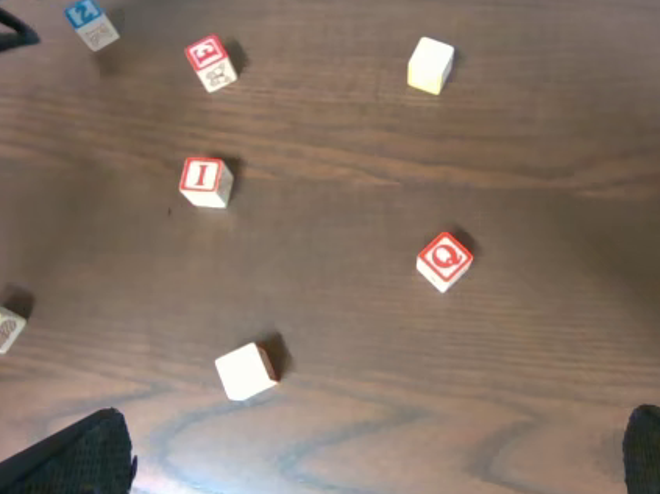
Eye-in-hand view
I want to know how far the block seen at (445, 257) is from the camera.
(A) 743 mm
(B) 373 mm
Answer: B
Does reaching the block seen at (445, 257) mean moving the hand left or right?
(A) right
(B) left
Answer: A
